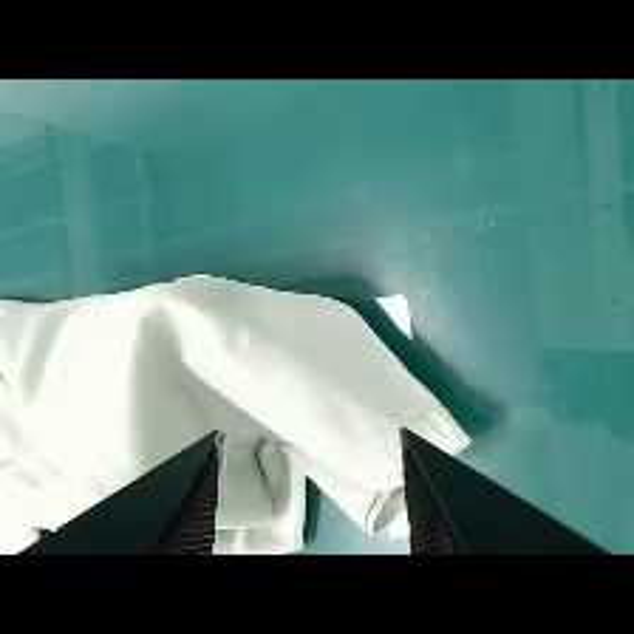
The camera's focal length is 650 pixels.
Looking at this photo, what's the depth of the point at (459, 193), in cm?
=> About 31.9 cm.
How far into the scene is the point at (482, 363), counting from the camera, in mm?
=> I'd estimate 318 mm.
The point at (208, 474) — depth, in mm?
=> Around 149 mm.
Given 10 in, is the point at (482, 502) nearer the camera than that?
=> yep
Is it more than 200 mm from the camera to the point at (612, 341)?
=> yep
